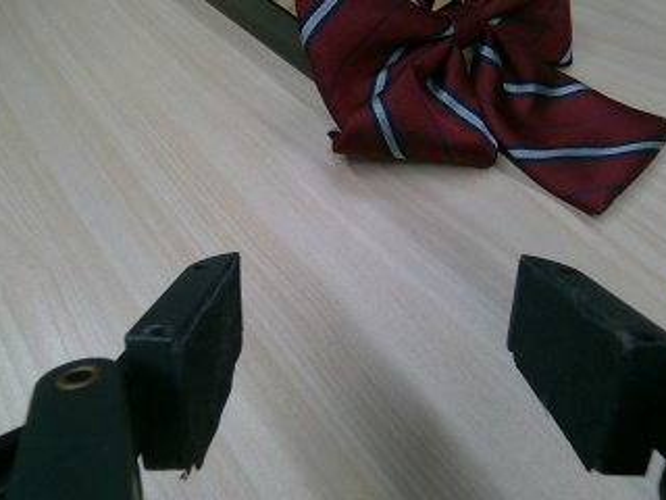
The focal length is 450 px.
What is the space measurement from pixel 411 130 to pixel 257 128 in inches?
2.92

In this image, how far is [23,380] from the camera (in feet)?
0.52

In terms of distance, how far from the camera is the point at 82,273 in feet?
0.59

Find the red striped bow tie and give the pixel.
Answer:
[475,84]

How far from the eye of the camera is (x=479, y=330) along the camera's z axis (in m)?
0.16

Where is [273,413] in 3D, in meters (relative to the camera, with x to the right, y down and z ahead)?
(-0.019, 0.054, 0.148)

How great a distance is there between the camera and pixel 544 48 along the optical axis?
0.20 metres

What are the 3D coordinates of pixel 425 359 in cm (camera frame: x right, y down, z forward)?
(3.1, 3.7, 15.3)

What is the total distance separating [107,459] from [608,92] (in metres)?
0.24

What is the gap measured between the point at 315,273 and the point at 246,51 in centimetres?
13.5

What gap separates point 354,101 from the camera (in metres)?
0.18

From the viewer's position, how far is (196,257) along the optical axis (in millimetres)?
179

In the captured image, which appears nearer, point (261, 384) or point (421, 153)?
point (261, 384)

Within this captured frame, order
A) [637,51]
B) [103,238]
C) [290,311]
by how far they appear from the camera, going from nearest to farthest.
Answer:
[290,311] → [103,238] → [637,51]

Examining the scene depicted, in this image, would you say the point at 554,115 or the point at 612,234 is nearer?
the point at 612,234

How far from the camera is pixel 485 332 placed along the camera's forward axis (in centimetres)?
15.6

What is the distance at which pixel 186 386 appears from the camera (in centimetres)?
6.9

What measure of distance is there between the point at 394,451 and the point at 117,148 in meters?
0.18
